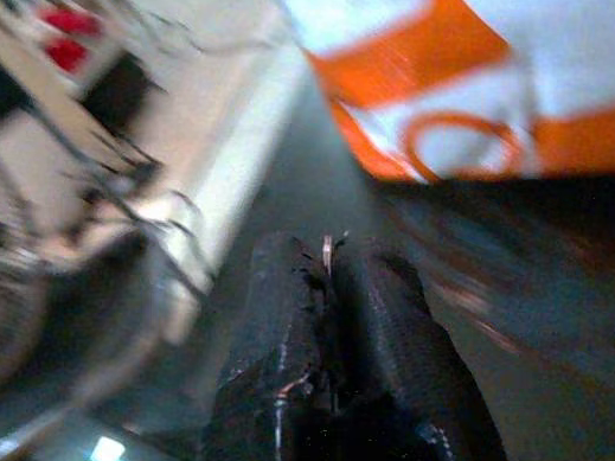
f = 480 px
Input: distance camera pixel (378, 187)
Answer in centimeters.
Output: I'd estimate 26.0 cm.
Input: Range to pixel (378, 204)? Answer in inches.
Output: 9.8 in or so.
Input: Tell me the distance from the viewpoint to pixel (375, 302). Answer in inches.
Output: The camera is 2.8 in from pixel (375, 302).
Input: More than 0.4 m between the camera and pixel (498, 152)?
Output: No
